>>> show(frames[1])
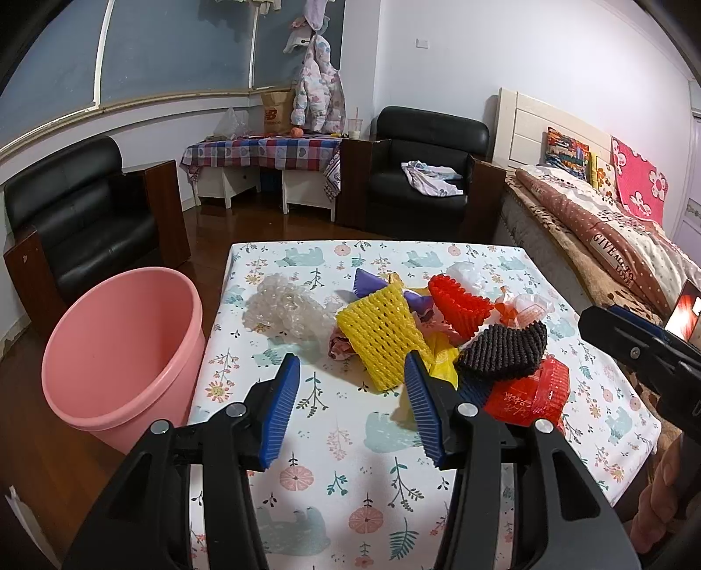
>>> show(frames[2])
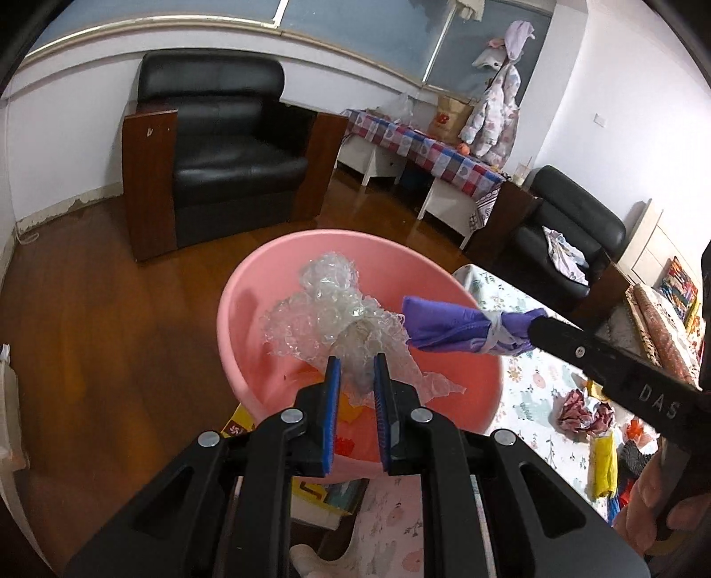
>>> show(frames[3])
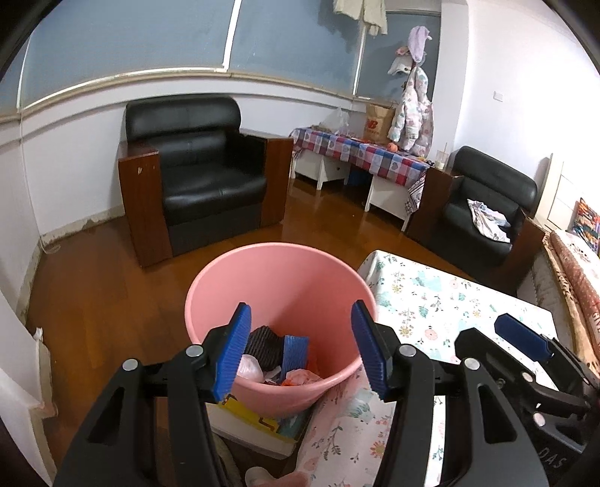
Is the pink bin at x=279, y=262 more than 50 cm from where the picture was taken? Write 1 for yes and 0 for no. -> 0
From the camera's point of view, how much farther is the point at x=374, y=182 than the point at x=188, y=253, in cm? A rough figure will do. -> 59
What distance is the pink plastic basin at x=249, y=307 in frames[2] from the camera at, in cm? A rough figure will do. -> 20
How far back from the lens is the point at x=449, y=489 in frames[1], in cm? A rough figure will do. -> 15
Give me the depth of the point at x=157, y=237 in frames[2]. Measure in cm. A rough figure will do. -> 77
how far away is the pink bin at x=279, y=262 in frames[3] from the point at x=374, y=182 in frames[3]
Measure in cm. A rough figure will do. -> 155
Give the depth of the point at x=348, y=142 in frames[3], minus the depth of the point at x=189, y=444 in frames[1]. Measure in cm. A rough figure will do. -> 160
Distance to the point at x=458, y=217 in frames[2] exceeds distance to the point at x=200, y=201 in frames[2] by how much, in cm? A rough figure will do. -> 78
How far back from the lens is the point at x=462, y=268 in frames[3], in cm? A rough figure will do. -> 125
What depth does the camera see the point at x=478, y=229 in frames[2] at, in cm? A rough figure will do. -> 144
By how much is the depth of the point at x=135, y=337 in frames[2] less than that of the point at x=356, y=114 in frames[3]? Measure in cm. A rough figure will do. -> 172
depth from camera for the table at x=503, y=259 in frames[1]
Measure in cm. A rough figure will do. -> 43
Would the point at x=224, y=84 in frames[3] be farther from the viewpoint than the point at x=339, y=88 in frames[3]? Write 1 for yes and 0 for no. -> 0
